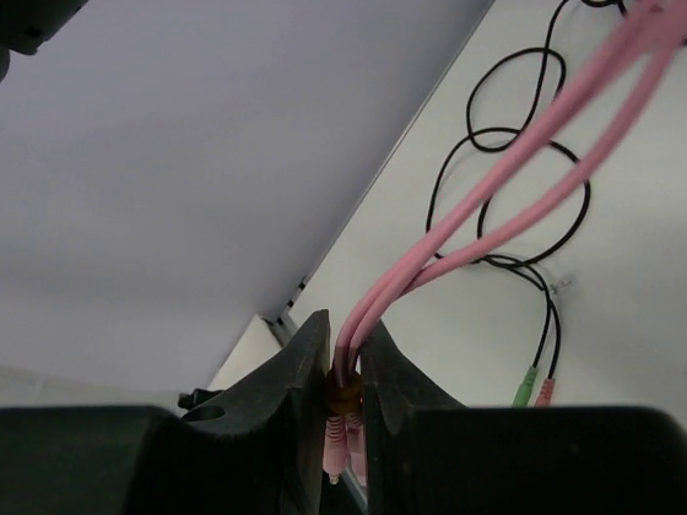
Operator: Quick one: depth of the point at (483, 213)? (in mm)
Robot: ~444 mm
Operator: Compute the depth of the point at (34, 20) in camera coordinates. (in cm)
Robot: ~13.6 cm
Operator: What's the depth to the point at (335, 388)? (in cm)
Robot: ~11.4 cm
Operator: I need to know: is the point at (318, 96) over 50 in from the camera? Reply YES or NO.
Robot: NO
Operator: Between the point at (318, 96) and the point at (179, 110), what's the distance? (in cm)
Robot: ~17.4 cm
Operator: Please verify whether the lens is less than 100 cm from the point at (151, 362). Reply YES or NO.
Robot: YES
